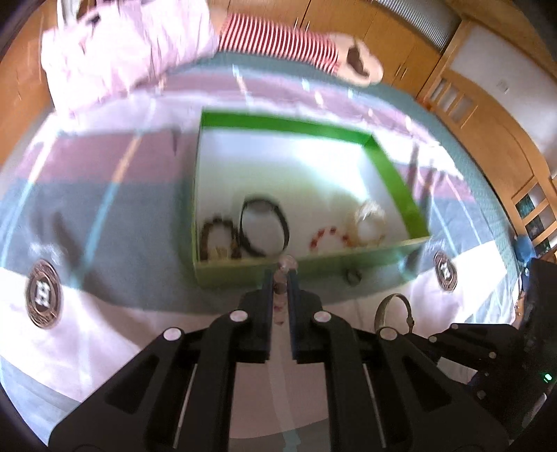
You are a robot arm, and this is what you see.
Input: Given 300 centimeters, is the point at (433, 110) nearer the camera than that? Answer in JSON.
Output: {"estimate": true}
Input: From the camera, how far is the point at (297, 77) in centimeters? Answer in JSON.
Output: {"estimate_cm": 58.9}
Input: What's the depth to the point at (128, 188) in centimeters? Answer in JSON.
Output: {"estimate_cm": 22.7}
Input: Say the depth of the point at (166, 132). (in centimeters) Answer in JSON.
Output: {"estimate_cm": 29.6}
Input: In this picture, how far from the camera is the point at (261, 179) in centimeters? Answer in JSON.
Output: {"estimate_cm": 29.1}
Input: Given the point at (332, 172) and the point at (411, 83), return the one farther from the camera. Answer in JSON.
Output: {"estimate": "point at (411, 83)"}
